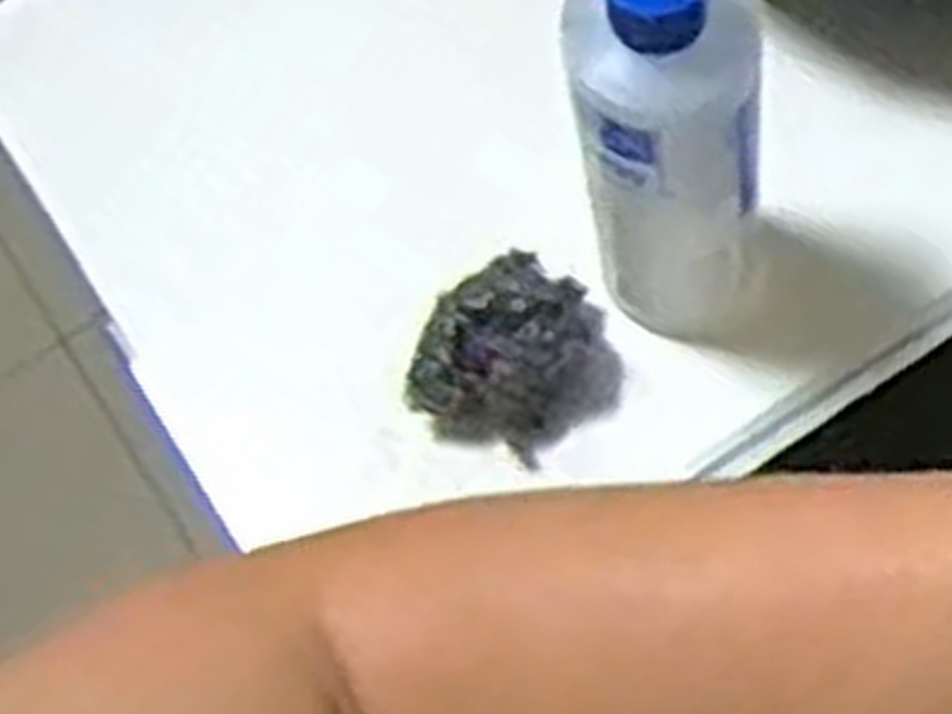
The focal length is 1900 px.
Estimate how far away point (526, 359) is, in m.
0.708
